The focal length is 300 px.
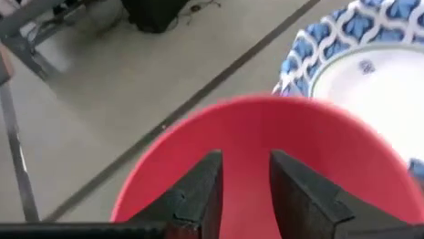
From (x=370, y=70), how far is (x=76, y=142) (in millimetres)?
1896

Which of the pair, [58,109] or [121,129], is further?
[58,109]

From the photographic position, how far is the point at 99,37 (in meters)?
2.597

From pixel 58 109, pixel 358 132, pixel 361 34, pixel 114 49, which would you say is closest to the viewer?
pixel 358 132

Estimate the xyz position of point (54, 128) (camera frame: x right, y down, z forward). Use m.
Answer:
(-1.079, 0.058, 2.045)

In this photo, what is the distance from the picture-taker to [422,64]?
0.866 ft

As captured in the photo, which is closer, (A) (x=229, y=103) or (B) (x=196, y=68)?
(A) (x=229, y=103)

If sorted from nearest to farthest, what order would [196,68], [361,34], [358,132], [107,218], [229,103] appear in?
[358,132]
[229,103]
[361,34]
[107,218]
[196,68]

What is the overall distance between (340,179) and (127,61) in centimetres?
223.9

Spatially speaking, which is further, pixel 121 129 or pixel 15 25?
pixel 15 25

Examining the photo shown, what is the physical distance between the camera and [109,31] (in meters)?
2.604

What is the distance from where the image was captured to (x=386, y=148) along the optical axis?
0.138 m

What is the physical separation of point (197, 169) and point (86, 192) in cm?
170.8

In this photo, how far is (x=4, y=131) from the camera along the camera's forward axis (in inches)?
87.62

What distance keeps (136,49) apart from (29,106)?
94.3cm

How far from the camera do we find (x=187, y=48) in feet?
6.844

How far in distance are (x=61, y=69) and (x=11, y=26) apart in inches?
18.23

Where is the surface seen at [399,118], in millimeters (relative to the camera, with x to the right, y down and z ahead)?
(165, -1, 254)

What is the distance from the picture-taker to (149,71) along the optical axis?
2.063 meters

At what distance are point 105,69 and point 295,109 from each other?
90.37 inches

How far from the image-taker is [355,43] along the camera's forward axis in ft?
0.936

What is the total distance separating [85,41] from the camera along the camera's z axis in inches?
104.37

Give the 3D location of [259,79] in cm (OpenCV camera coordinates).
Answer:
(27.2, -22.7, 167.8)
